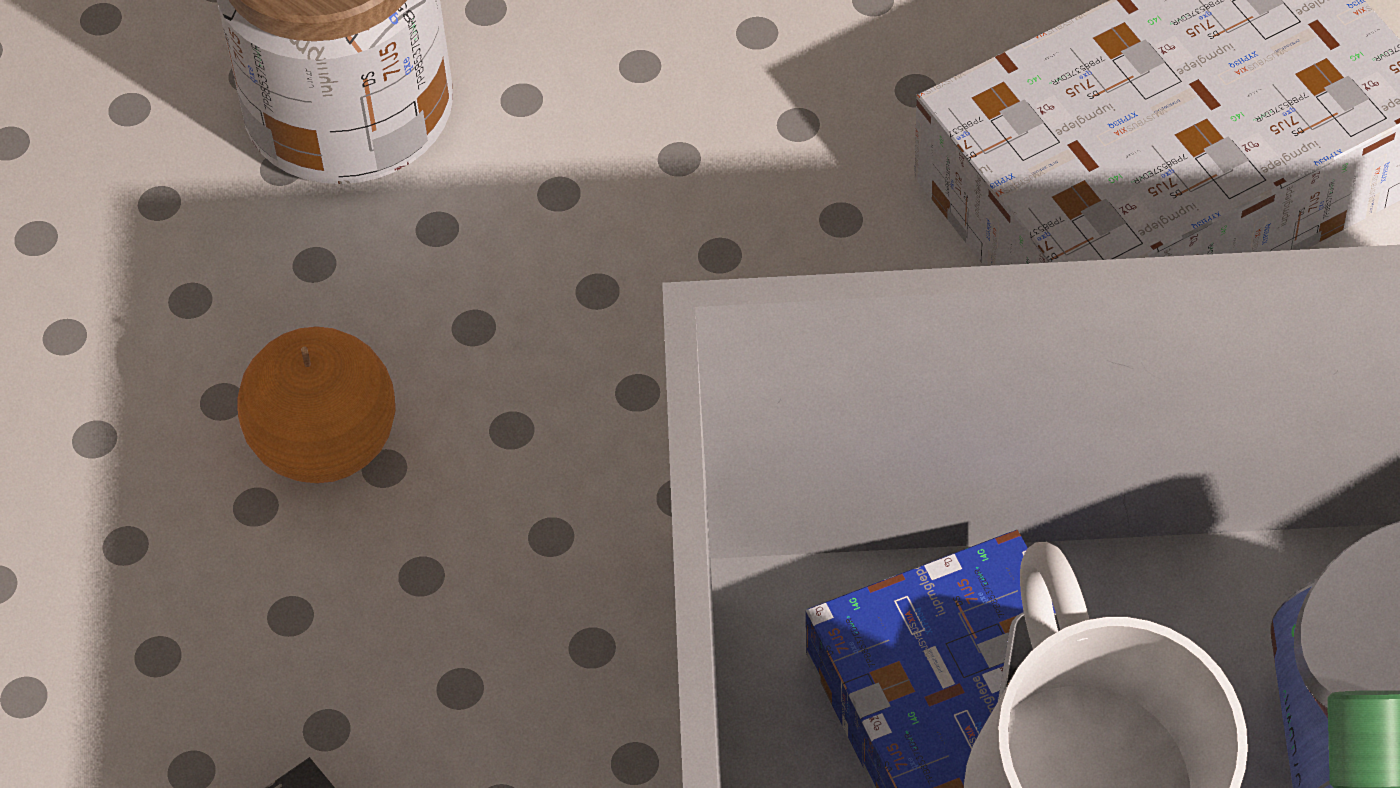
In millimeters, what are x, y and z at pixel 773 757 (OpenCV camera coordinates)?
(27, 133, 1330)

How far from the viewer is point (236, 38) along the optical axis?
4.680 ft

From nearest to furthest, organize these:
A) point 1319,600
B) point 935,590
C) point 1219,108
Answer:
point 1319,600
point 935,590
point 1219,108

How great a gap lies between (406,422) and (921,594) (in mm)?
226

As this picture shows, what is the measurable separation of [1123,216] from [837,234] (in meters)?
0.13

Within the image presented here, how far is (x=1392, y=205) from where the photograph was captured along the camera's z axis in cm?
146.3

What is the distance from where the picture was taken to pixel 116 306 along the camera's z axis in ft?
4.78

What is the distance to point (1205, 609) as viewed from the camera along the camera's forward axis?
4.457 ft

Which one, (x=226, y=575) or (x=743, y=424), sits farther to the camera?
(x=226, y=575)

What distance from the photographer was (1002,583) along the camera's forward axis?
4.357ft

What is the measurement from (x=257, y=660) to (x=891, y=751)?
247 mm

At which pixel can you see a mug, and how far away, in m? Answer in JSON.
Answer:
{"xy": [1106, 701], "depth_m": 1.226}

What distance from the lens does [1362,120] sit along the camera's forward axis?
4.648 feet

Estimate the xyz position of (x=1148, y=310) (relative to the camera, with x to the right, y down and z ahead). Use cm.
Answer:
(15.5, -2.9, 125.2)

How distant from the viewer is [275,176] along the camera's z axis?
1490 mm

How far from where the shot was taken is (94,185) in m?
1.49

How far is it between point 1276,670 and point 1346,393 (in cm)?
10.3
